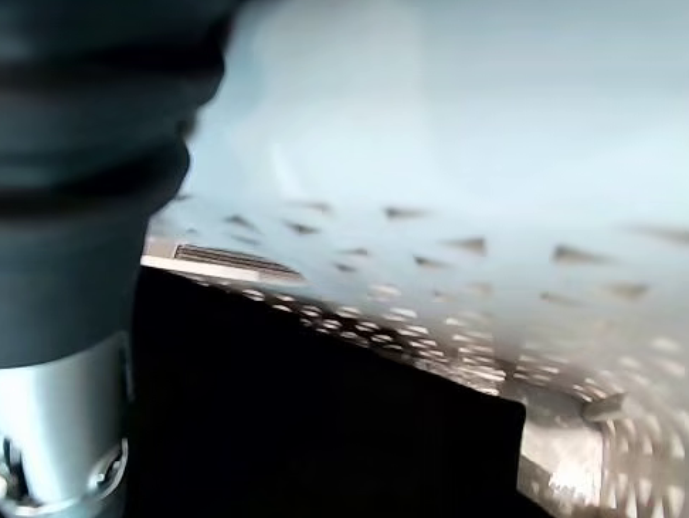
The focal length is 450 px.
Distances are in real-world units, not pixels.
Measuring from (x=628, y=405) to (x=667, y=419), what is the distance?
1.3cm

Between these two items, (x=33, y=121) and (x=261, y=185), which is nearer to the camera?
(x=33, y=121)

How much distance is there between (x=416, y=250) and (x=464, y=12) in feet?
0.113

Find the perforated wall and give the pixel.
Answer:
[508,200]

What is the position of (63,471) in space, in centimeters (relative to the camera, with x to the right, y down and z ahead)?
(-5.5, 4.2, 8.1)

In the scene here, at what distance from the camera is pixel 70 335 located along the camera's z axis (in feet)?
0.201

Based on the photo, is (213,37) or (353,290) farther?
(353,290)

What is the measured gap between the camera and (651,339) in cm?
8.5

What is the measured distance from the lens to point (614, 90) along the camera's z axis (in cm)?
4.2

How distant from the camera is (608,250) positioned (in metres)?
0.059

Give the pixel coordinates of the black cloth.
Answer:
[292, 484]

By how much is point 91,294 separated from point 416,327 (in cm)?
7.3

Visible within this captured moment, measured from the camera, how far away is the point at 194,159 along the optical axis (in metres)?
0.067

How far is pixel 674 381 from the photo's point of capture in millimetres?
103

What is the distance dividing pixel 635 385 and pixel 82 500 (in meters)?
0.131

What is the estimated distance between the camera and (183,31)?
4.5 centimetres

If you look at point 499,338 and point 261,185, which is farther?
point 499,338

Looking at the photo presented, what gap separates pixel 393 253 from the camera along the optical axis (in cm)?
7.3

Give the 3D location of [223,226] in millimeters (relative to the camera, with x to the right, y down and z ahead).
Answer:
(-23, -6, 82)
